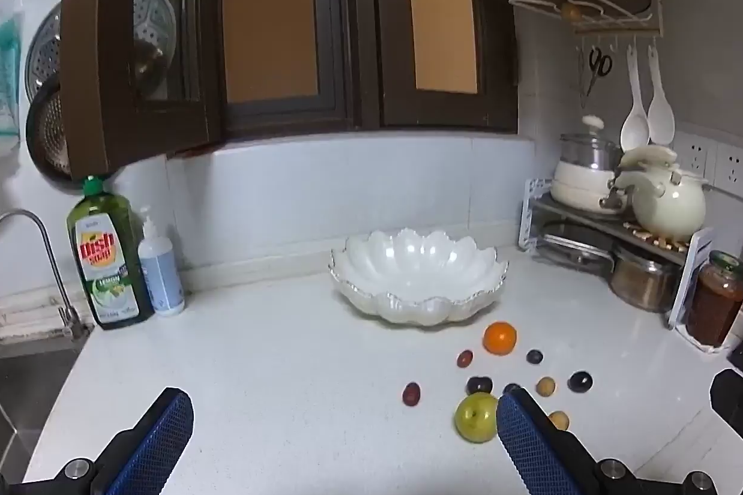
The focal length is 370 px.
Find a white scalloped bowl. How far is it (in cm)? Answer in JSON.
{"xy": [407, 277], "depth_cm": 65.6}
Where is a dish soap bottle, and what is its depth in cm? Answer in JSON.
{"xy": [100, 221], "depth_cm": 47.2}
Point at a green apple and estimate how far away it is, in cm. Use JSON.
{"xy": [476, 410], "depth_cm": 31.5}
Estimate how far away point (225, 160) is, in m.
0.592
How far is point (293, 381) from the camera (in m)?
0.430
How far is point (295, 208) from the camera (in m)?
0.664
